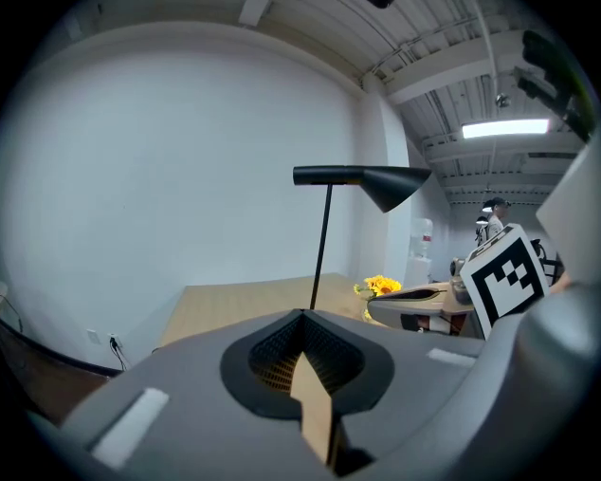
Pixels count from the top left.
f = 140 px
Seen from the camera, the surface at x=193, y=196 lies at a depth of 57.9 centimeters.
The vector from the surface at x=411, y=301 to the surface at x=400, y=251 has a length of 127.3 centimeters.
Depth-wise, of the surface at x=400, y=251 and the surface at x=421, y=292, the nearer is the surface at x=421, y=292.
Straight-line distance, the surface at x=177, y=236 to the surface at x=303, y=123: 102.6 centimeters.
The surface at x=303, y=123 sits 81.9 centimeters from the camera.
